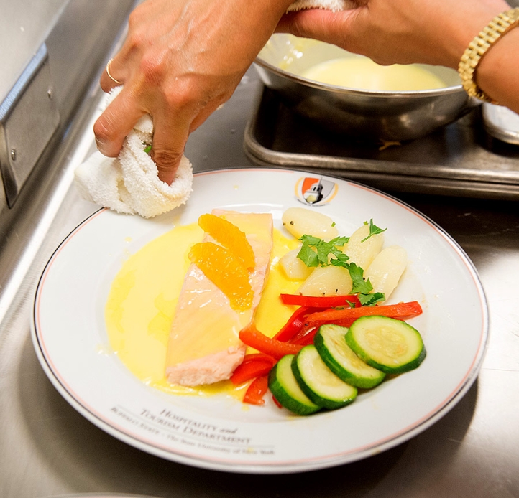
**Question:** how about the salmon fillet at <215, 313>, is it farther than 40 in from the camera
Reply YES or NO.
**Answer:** NO.

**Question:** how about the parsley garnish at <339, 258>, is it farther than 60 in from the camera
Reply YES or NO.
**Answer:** NO.

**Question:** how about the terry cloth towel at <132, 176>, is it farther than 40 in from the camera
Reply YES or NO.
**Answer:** NO.

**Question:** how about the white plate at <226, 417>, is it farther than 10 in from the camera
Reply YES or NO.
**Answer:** YES.

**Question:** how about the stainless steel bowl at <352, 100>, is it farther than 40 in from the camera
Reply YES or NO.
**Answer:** NO.

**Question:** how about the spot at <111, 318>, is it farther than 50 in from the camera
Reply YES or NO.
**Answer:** NO.

